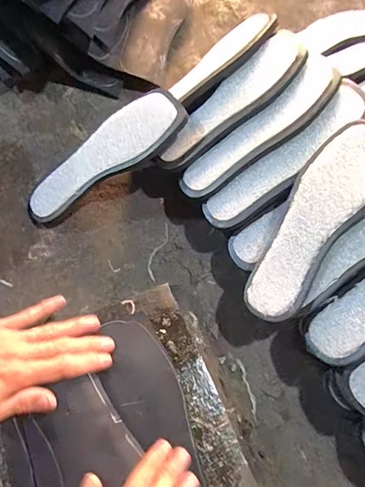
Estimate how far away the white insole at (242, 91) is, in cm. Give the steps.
Edges: (165, 168), (299, 43)
Physical size ≈ 24.9 cm
Apparent size = √((299 - 165)² + (168 - 43)²) = 183 px
Focal length ≈ 370 px
Distance = focal length × physical size / apparent size = 370 × 24.9 / 183 = 50.3 cm
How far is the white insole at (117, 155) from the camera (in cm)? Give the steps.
Edges: (28, 206), (183, 107)
Physical size ≈ 25.5 cm
Apparent size = √((183 - 28)² + (206 - 107)²) = 184 px
Distance = focal length × physical size / apparent size = 370 × 25.5 / 184 = 51.3 cm
